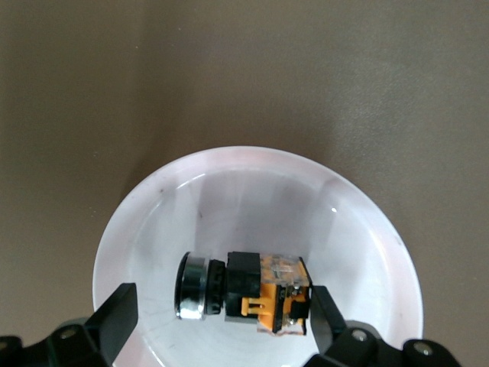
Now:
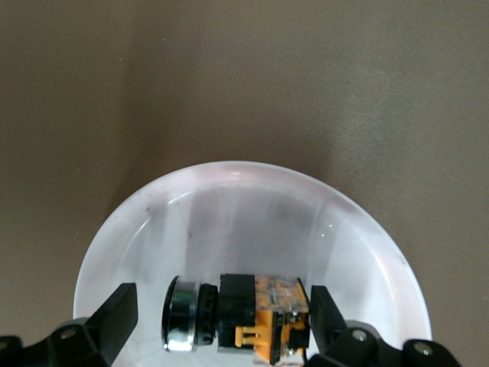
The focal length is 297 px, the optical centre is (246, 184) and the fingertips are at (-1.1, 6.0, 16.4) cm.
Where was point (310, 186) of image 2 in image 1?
[315, 171]
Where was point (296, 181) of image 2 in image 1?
[301, 166]
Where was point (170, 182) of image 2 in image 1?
[182, 165]
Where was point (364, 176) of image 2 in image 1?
[365, 163]
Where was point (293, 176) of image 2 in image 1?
[299, 161]
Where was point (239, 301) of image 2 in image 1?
[246, 276]
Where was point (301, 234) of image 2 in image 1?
[304, 215]
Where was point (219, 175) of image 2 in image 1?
[229, 159]
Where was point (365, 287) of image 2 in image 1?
[362, 265]
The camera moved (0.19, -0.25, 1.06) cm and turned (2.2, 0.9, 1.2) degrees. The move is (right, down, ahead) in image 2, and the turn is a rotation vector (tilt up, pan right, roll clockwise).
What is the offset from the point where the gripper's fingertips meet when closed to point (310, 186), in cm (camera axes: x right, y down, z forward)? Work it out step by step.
In image 1: (315, 171)
Lens distortion: small
With the camera's turn undone = (315, 171) rotated by (-2.2, -0.9, -1.2) degrees = (310, 181)
Disparity in y = 181 - 186 = -5 px, too small to triangulate
Estimated depth ≈ 14.7 cm
Right of the camera = (x - centre x) × depth / focal length = (310 - 246) × 14.7 / 297 = 3.2 cm
Down from the camera = (y - centre y) × depth / focal length = (186 - 184) × 14.7 / 297 = 0.1 cm
Offset = (right, down, depth) - fingertips = (3.2, 0.1, 14.7) - (-1.1, 6.0, 16.4) = (4.3, -5.9, -1.7) cm
Between the fingers? no
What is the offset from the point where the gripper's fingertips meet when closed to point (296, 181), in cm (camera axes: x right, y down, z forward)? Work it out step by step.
In image 1: (301, 166)
Lens distortion: small
With the camera's turn undone = (301, 166) rotated by (-2.2, -0.9, -1.2) degrees = (296, 176)
Disparity in y = 176 - 181 = -5 px, too small to triangulate
Estimated depth ≈ 14.8 cm
Right of the camera = (x - centre x) × depth / focal length = (296 - 246) × 14.8 / 297 = 2.5 cm
Down from the camera = (y - centre y) × depth / focal length = (181 - 184) × 14.8 / 297 = -0.1 cm
Offset = (right, down, depth) - fingertips = (2.5, -0.1, 14.8) - (-1.1, 6.0, 16.4) = (3.6, -6.1, -1.6) cm
Between the fingers? no
